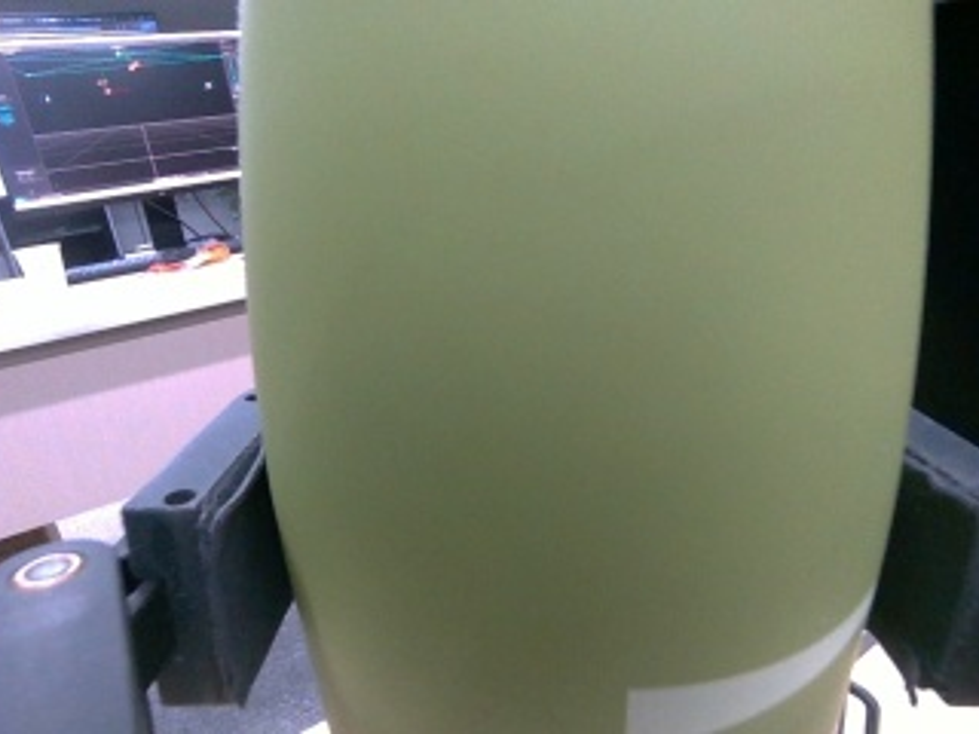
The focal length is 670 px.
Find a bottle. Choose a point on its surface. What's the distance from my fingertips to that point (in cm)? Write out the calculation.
Where the fingertips would meet: at (564, 405), depth ≈ 11.2 cm
Bottle: at (576, 368), depth ≈ 5.1 cm
Ahead = object depth - fingertip depth = 5.1 - 11.2 = -6.1 cm
Right of the fingertips ≈ -0.5 cm
Down from the fingertips ≈ -0.6 cm
Total distance = √(ahead² + right² + down²) = √((-6.1)² + (-0.5)² + (-0.6)²) = 6.1 cm
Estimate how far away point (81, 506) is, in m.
1.33
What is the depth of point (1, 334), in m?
1.17
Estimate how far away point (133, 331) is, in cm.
128.7
